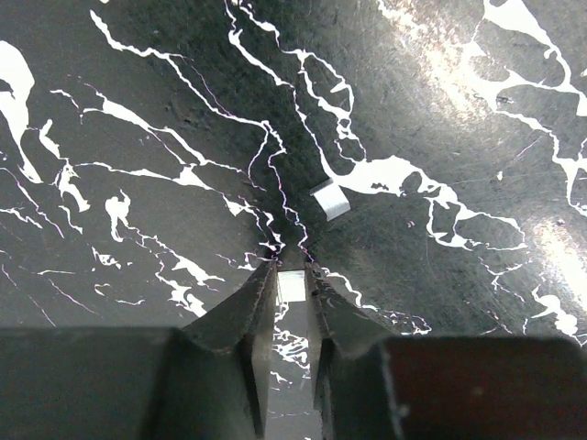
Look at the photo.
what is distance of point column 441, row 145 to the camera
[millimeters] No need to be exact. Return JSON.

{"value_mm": 125}

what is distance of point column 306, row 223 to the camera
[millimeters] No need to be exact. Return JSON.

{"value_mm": 142}

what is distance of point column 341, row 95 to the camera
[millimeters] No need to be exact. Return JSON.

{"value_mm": 119}

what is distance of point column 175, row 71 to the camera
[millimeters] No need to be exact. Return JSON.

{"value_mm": 118}

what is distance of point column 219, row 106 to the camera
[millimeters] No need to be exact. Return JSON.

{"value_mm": 122}

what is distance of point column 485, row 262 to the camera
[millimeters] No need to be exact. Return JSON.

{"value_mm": 147}

